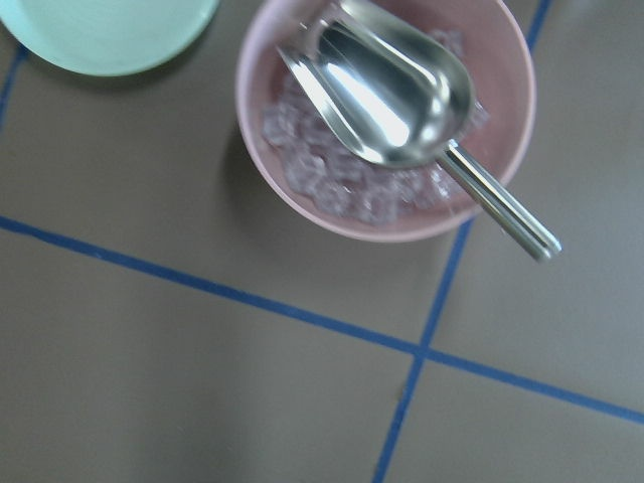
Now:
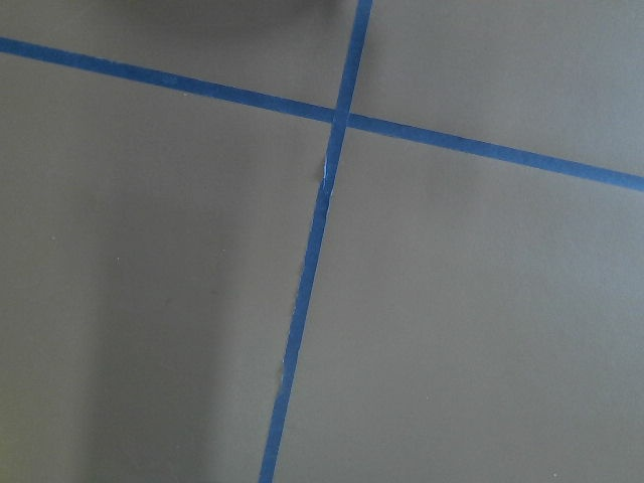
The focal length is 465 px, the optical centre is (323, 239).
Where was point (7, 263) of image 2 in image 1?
[103, 426]
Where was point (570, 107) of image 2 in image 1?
[583, 326]
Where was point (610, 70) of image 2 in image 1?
[618, 299]
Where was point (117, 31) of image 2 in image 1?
[219, 240]
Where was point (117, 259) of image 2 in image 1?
[197, 428]
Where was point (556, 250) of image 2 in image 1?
[564, 443]
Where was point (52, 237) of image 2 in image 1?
[145, 407]
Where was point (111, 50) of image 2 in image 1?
[212, 255]
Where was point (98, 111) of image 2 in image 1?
[196, 304]
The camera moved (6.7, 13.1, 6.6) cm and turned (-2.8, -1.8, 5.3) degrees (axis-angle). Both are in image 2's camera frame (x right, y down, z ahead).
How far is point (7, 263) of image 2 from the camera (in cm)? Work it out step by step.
Same point in image 1: (103, 426)
Lens distortion: small
With the camera's turn undone = (103, 426) rotated by (2.8, 1.8, -5.3) degrees = (141, 416)
Parallax in y = 416 - 263 = 153 px
Pixels from centre = 416 - 239 = 177 px
Depth = (focal length × move down - pixels from centre × move ahead) / parallax = (465 × 13.1 - 177 × 6.6) / 153 = (6091.5 - 1168.2) / 153 = 4923.3 / 153 = 32.2 cm
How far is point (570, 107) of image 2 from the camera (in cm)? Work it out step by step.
Same point in image 1: (583, 326)
Lens distortion: small
With the camera's turn undone = (583, 326) rotated by (2.8, 1.8, -5.3) degrees = (607, 279)
Parallax in y = 279 - 107 = 172 px
Pixels from centre = 279 - 239 = 40 px
Depth = (focal length × move down - pixels from centre × move ahead) / parallax = (465 × 13.1 - 40 × 6.6) / 172 = (6091.5 - 264) / 172 = 5827.5 / 172 = 33.9 cm
